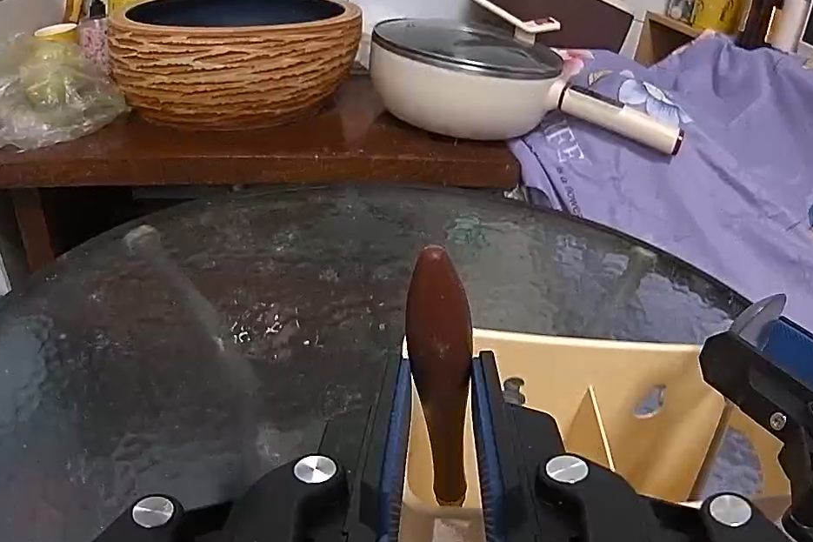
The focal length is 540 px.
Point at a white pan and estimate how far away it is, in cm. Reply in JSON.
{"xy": [472, 81], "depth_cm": 65.8}
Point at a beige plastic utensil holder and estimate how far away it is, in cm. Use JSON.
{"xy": [672, 429], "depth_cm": 20.2}
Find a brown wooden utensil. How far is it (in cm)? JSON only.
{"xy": [436, 342], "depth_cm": 11.4}
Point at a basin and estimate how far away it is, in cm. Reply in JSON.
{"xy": [236, 63], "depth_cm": 58.0}
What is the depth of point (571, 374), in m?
0.189
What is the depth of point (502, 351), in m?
0.184
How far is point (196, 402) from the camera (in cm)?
31.1
